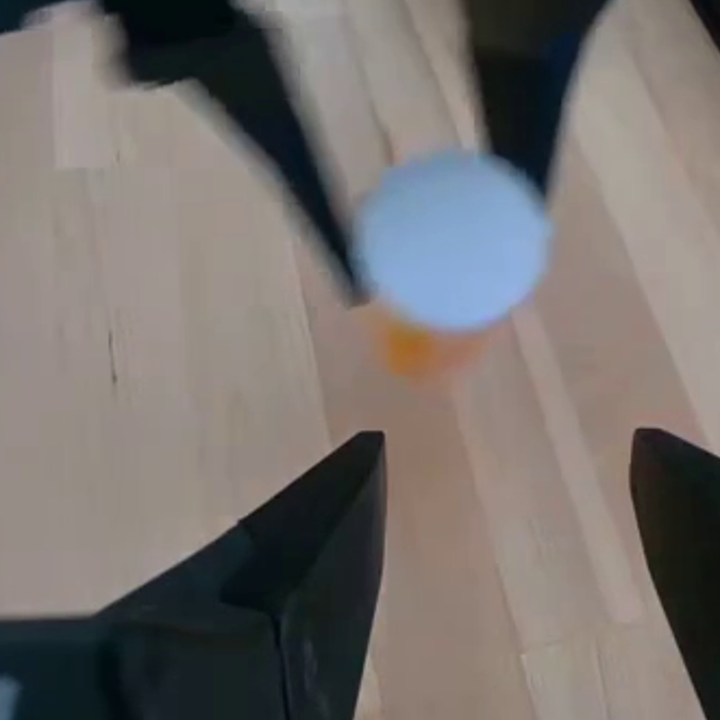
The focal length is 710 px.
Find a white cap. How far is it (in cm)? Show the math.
Location: (453, 231)
Edge pixels: (381, 185), (527, 294)
Size in the image = √((527 − 381)² + (294 − 185)²) = 182 px
Physical size ≈ 4.3 cm
Distance = focal length × physical size / size in the image = 710 × 4.3 / 182 = 16.8 cm
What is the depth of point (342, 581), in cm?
7.6
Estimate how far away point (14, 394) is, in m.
0.258
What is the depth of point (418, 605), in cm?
23.8
